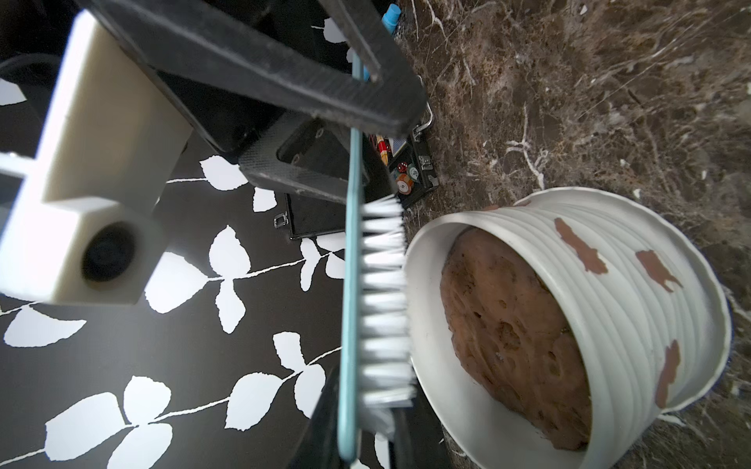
Q: Which is closer to the gripper's fingertips, the bristles at (384, 300) or the dried mud at (579, 247)? Tell me briefly.
A: The bristles.
